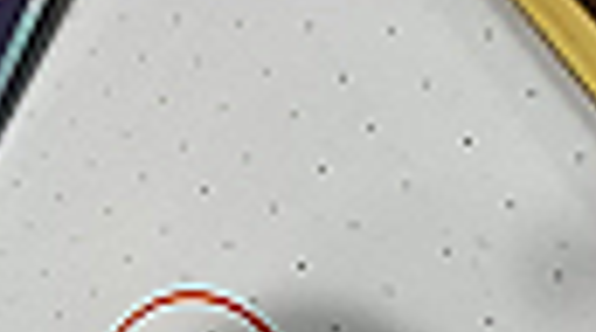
Q1. If I'm looking through this camera, how far away is point (31,204)?
1) 70.5 cm 2) 150.5 cm 3) 15.4 cm 4) 33.0 cm
A1. 4

Q2. For this image, determine the depth of point (315,176).
1) 45.8 cm 2) 22.9 cm
A2. 2

Q3. Depth of point (488,245) from the viewer?
1) 37.5 cm 2) 152.2 cm 3) 18.6 cm 4) 75.5 cm
A3. 3

Q4. From where this photo was taken, how far away is point (31,79)?
1) 7.2 cm 2) 15.8 cm 3) 34.4 cm 4) 75.0 cm
A4. 3

Q5. what is distance of point (467,141) to the camera
1) 19.6 cm 2) 28.0 cm 3) 57.4 cm 4) 40.1 cm
A5. 1

Q6. Judge whether point (273,204) lies more than 60 cm away from the camera.
1) Yes 2) No
A6. 2

Q7. Please compute the straight-line distance between point (266,224) and point (315,176).
1) 1.3 cm 2) 2.8 cm
A7. 2

Q8. How far does point (273,204) sit from point (31,79)?
1) 8.4 cm 2) 17.3 cm 3) 35.8 cm
A8. 2

